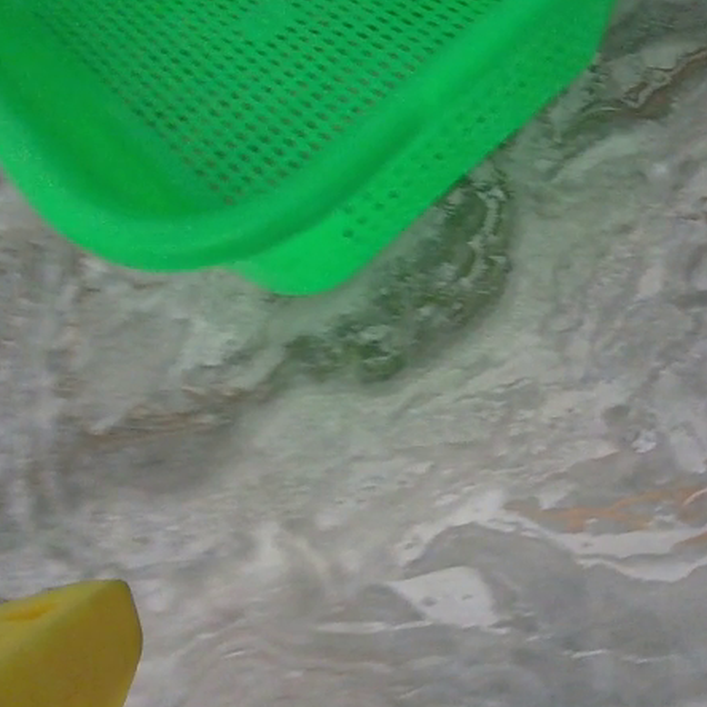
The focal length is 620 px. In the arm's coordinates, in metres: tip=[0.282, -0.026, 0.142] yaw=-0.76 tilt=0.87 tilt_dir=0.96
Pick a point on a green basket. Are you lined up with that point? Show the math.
Green basket: pixel (265, 132)
Spot straight below the gripper: (511, 627)
Offset right in the image ~ -0.103 m
Offset up in the image ~ 0.219 m
Image right, in the arm's axes = (cos(yaw), sin(yaw)) = (cos(-0.76), sin(-0.76)) = (0.725, -0.689)
Image up, in the arm's axes = (-sin(yaw), cos(yaw)) = (0.689, 0.725)
Move = offset right * image right + offset up * image up = -0.103 * (0.725, -0.689) + 0.219 * (0.689, 0.725) = (0.076, 0.230) m
New position = tip + move = (0.282, -0.026) + (0.076, 0.230) = (0.358, 0.204) m
Length of the move = sqrt(0.076**2 + 0.230**2) = 0.242 m
Lined up (within 0.02 m)? 0.242 >= 0.02, so no
